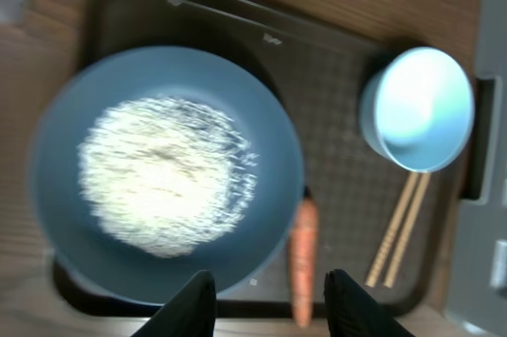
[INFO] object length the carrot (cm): 13.2
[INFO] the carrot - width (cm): 2.5
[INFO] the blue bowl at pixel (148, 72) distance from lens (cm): 25.4
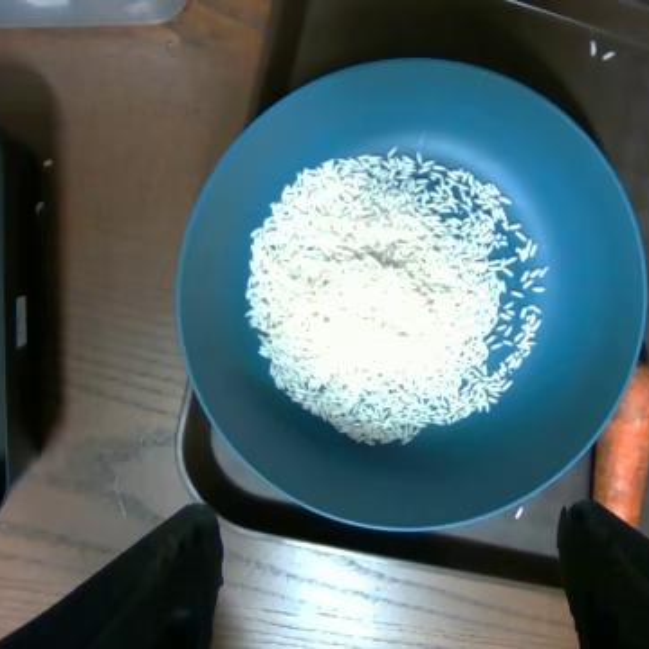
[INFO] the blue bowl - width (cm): 20.5
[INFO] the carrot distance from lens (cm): 29.2
